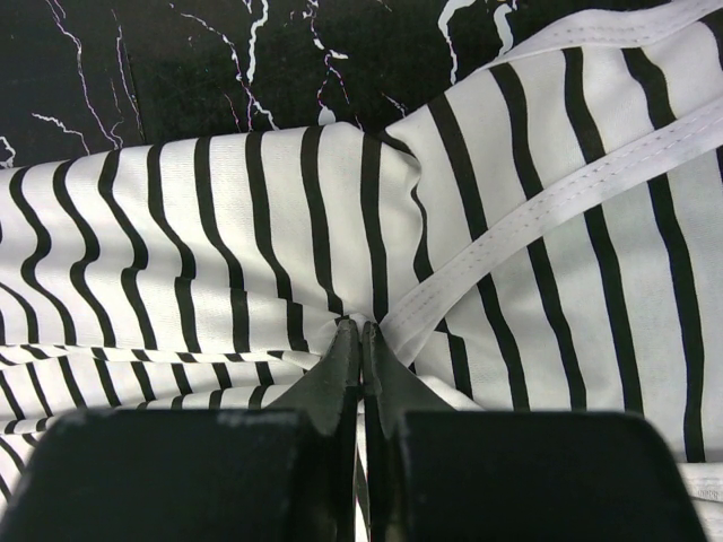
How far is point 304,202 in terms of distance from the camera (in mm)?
152

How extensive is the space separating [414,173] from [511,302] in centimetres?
5.4

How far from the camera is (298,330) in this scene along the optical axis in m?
0.165

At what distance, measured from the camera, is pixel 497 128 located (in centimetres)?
13.4

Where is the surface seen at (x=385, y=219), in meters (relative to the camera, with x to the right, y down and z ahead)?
(0.007, -0.019, 0.149)

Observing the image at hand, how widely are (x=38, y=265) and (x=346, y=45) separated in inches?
5.66

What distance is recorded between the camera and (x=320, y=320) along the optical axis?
16.4 cm

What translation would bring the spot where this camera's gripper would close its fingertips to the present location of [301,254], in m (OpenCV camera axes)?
(-0.021, -0.027, 0.008)

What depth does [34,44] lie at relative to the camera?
0.504 ft

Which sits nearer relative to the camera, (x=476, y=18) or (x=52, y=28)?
(x=476, y=18)

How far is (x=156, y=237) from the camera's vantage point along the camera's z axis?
163 mm

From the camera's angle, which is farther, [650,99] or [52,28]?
[52,28]

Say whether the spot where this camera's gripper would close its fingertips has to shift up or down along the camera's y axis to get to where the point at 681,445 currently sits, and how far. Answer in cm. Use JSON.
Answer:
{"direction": "down", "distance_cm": 3.9}

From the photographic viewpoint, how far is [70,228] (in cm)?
16.7

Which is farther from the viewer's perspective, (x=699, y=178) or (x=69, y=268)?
(x=69, y=268)

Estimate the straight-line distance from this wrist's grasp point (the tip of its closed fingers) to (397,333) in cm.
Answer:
1.5

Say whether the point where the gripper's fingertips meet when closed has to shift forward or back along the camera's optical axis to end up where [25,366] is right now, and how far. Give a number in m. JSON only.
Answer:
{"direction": "forward", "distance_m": 0.045}

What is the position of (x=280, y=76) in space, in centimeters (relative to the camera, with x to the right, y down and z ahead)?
(-2.7, -6.4, 14.0)

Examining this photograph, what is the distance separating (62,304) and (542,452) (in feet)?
0.640

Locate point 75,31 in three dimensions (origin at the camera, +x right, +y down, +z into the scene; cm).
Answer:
(-9.9, -8.4, 14.9)

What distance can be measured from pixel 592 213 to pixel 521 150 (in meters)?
0.030

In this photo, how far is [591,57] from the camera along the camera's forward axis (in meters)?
0.126

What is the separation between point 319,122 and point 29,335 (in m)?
0.153

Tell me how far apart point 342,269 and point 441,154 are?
0.052 m

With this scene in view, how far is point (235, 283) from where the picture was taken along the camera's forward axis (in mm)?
165
